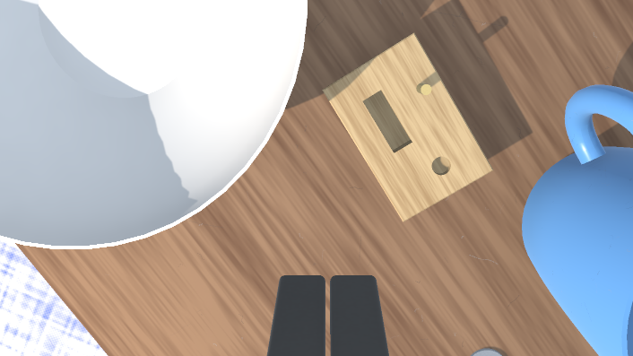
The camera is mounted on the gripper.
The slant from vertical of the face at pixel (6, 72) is 51°.
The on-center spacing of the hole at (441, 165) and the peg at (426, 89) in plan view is 3 centimetres.
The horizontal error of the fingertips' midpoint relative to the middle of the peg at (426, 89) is 5 centimetres.
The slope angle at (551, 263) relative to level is 88°.
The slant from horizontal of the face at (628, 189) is 89°.
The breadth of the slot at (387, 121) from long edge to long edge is 1 centimetre.
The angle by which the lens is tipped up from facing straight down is 12°.
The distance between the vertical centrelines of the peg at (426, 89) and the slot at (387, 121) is 2 centimetres.
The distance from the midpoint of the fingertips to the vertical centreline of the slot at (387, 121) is 3 centimetres.
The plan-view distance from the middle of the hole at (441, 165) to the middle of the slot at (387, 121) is 3 centimetres.
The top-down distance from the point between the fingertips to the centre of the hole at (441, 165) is 4 centimetres.
